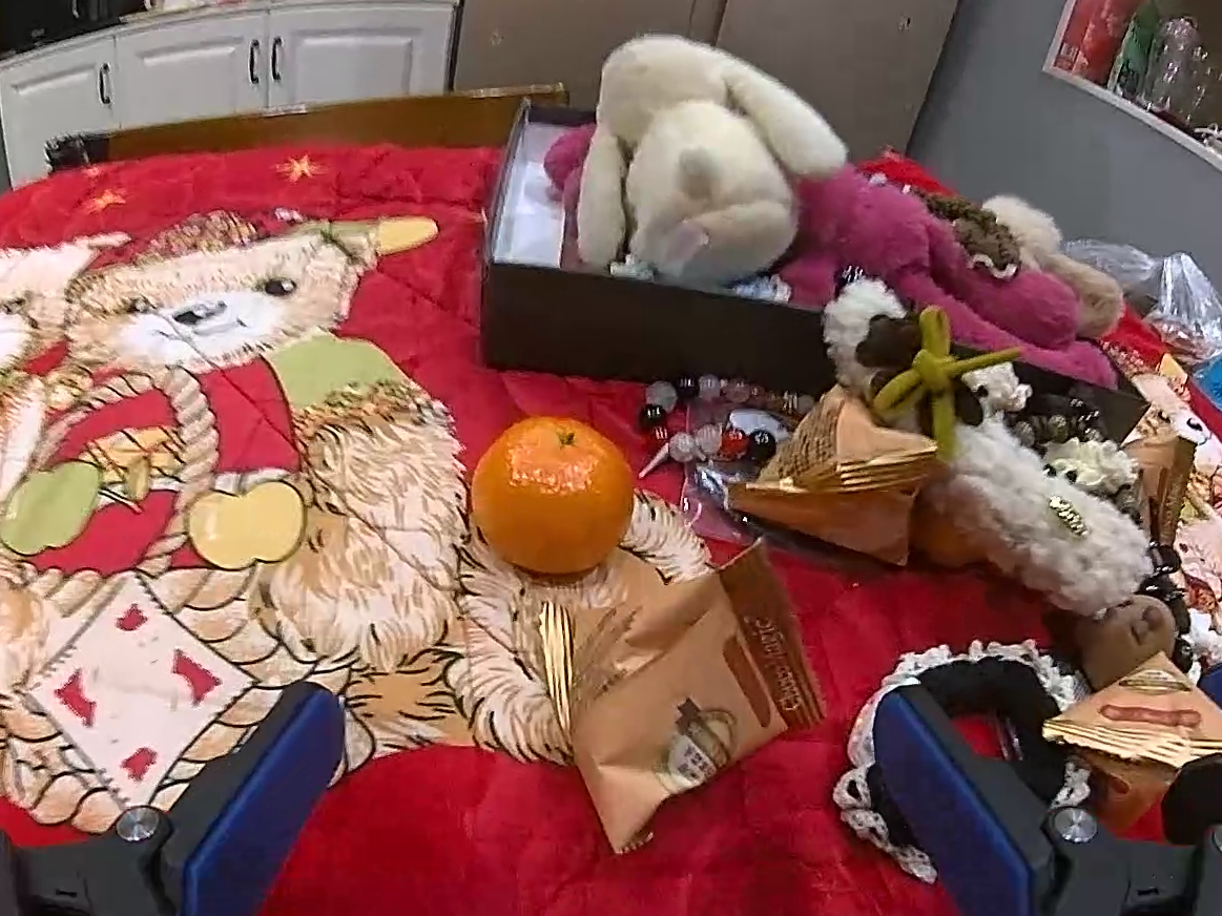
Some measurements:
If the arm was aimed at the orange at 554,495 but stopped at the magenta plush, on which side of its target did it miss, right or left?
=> right
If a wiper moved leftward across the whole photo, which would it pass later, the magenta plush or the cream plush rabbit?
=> the cream plush rabbit
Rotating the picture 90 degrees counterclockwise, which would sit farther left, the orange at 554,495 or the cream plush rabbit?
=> the cream plush rabbit
